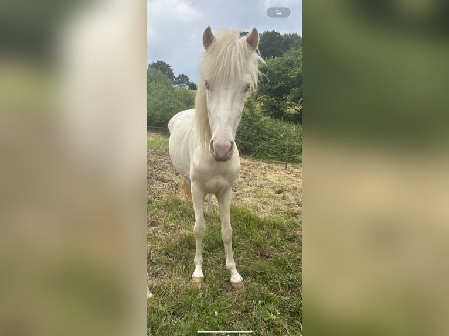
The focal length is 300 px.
Input: The white horse less wide than 0.7 m? Return a boolean.
Output: True
Input: camera to the white horse distance pls
Output: 1.54 m
